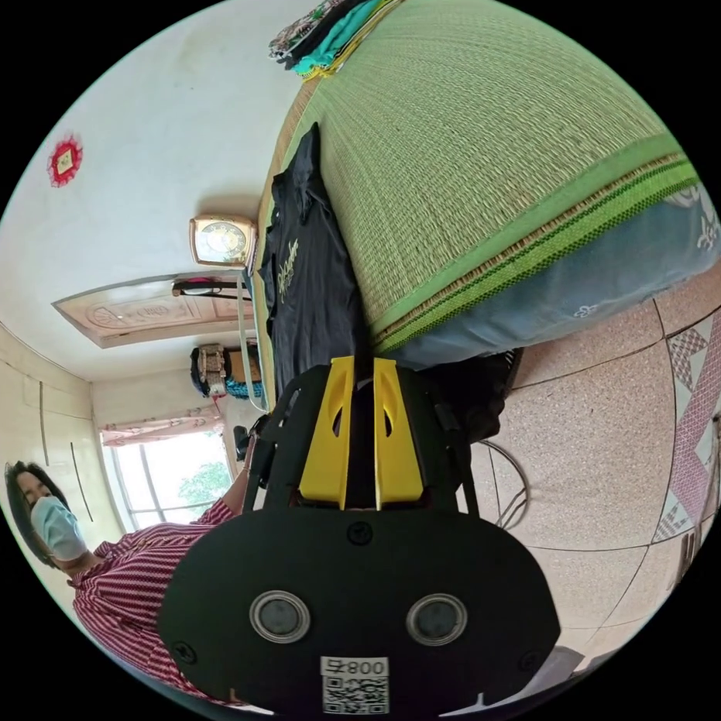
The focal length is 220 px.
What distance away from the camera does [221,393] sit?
8.143ft

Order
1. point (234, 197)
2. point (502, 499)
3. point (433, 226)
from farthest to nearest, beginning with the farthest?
point (234, 197), point (502, 499), point (433, 226)

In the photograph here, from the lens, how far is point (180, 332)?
1.884m

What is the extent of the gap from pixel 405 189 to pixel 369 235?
64 millimetres

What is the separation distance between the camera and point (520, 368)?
1.791ft

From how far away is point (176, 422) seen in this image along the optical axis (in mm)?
2346

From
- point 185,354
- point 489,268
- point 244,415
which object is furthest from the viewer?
point 244,415

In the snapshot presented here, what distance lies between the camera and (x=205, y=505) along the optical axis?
2400mm

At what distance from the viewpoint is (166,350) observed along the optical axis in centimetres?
201.5

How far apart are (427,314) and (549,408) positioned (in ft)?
2.052

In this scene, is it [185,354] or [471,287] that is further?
[185,354]

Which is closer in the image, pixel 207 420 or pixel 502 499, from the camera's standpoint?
pixel 502 499

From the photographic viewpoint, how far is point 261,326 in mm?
1068

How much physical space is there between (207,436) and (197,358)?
138.9cm

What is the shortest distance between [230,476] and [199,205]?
3.392m

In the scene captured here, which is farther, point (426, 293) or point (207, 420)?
point (207, 420)

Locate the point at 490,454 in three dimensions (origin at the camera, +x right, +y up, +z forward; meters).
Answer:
(0.476, -0.342, 0.659)

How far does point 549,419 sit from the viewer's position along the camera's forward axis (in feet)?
1.578

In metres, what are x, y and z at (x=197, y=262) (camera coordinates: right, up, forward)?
(-1.034, 0.628, 1.057)

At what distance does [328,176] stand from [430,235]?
0.889 ft

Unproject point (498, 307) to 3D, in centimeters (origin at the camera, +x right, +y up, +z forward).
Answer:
(9.4, 3.7, 12.7)

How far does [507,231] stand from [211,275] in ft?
5.771

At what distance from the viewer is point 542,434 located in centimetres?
50.0
